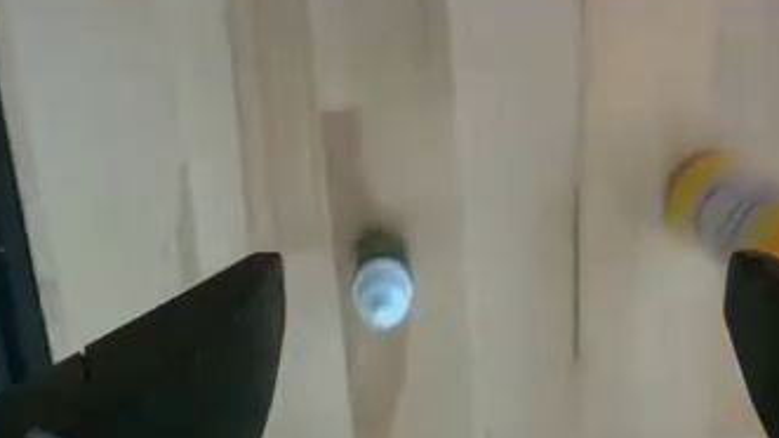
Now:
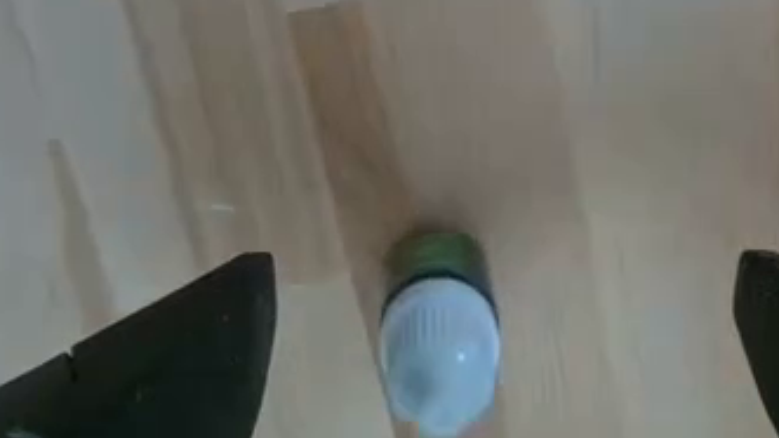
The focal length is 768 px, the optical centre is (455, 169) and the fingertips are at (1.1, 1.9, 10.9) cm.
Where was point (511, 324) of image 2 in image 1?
[419, 283]
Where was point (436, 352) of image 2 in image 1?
[386, 286]
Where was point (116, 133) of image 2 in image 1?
[217, 167]
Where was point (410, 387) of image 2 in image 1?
[371, 304]
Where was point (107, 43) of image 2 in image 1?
[221, 117]
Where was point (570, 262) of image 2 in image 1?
[453, 256]
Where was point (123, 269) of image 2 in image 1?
[207, 243]
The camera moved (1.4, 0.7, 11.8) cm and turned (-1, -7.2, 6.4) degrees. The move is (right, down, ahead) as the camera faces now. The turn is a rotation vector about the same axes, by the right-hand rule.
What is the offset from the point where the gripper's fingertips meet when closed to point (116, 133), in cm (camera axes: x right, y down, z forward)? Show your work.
Match in image 1: (217, 167)
Lens distortion: small
Corrected for the turn = (217, 167) rotated by (1, 7.2, -6.4) degrees = (320, 174)
Parallax in x = 320 − 116 = 204 px
Pixels from centre = 320 − 455 = -135 px
Depth = (focal length × move right − pixels from centre × move ahead) / parallax = (768 × 1.4 − (-135) × 11.8) / 204 = (1075.2 − (-1593)) / 204 = 2668.2 / 204 = 13.1 cm
Right of the camera = (x − centre x) × depth / focal length = (116 − 455) × 13.1 / 768 = -5.8 cm
Down from the camera = (y − centre y) × depth / focal length = (133 − 169) × 13.1 / 768 = -0.6 cm
Offset = (right, down, depth) − fingertips = (-5.8, -0.6, 13.1) − (1.1, 1.9, 10.9) = (-6.9, -2.5, 2.2) cm
Between the fingers? no
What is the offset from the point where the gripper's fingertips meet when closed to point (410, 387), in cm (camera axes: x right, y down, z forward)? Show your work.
Match in image 1: (371, 304)
Lens distortion: small
Corrected for the turn = (371, 304) rotated by (1, 7.2, -6.4) degrees = (482, 293)
Parallax in y = 293 − 387 = -94 px
Pixels from centre = 293 − 169 = 124 px
Depth = (focal length × move down − pixels from centre × move ahead) / parallax = (768 × 0.7 − 124 × 11.8) / (-94) = (537.6 − 1463.2) / (-94) = -925.6 / (-94) = 9.8 cm
Right of the camera = (x − centre x) × depth / focal length = (410 − 455) × 9.8 / 768 = -0.6 cm
Down from the camera = (y − centre y) × depth / focal length = (387 − 169) × 9.8 / 768 = 2.8 cm
Offset = (right, down, depth) − fingertips = (-0.6, 2.8, 9.8) − (1.1, 1.9, 10.9) = (-1.7, 0.9, -1.1) cm
Between the fingers? yes
